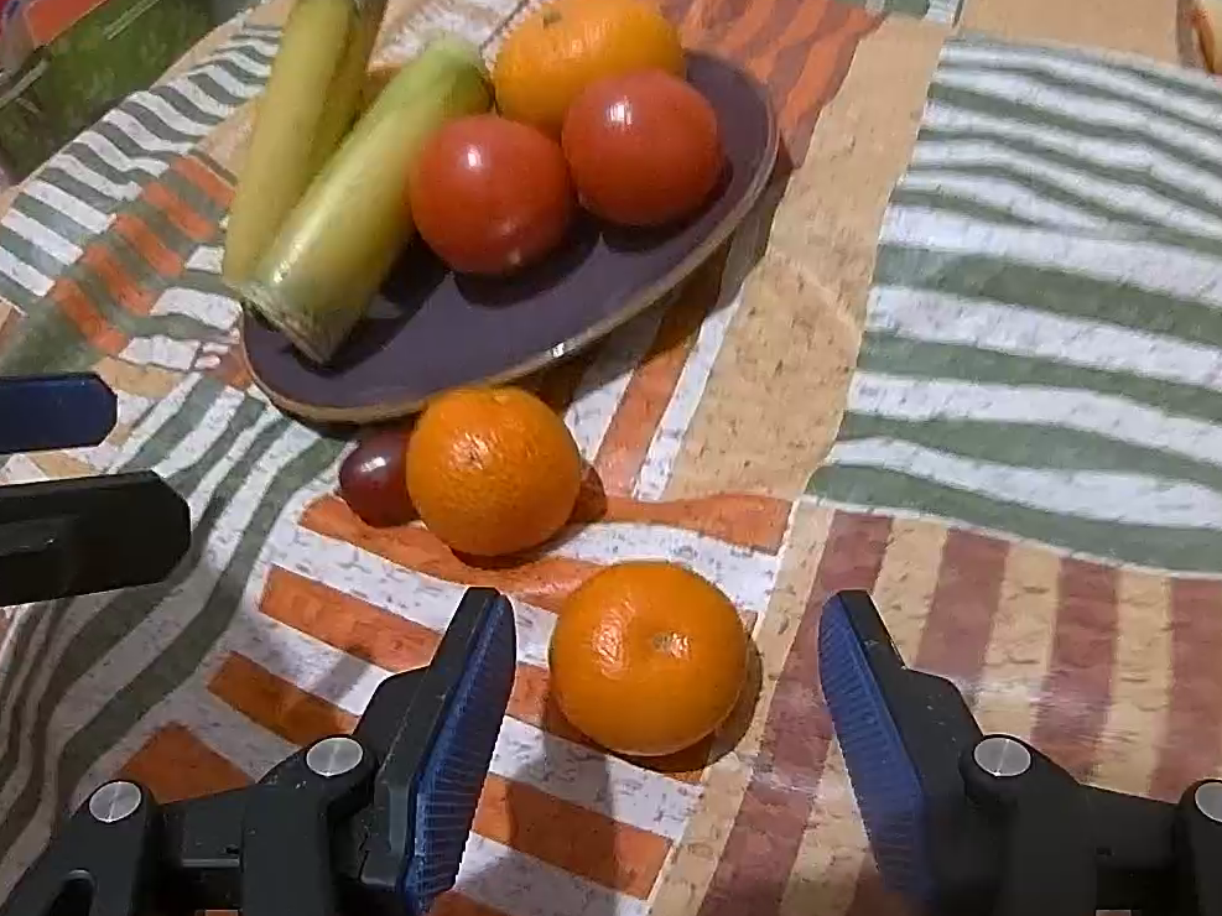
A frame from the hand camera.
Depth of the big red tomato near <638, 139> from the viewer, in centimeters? The depth is 19.3 centimeters.
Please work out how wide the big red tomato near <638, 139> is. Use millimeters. Roughly 42 millimeters.
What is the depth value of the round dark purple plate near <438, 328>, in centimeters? 22.1 centimeters or so.
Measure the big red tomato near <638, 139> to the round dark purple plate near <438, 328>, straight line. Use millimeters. Around 81 millimeters, point to point.
